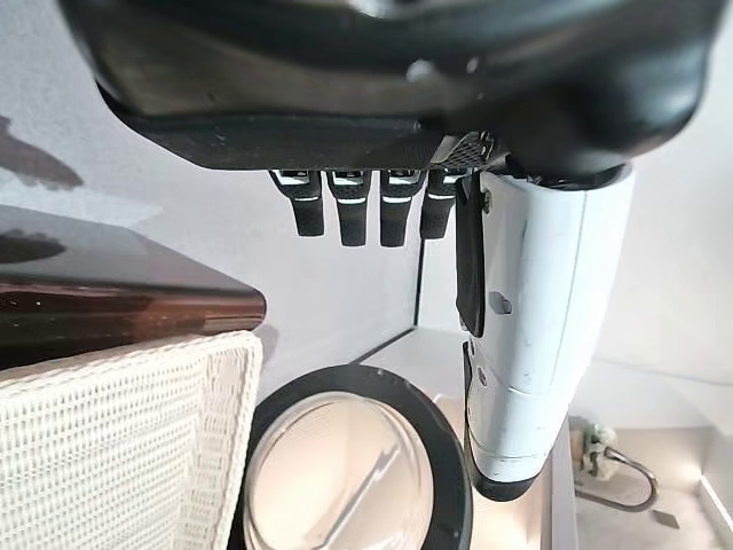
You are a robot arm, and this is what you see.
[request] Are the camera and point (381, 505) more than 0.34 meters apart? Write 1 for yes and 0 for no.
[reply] 1
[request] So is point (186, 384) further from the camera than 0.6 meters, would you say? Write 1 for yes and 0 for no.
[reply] 0
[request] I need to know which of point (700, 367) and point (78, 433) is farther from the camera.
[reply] Point (700, 367).
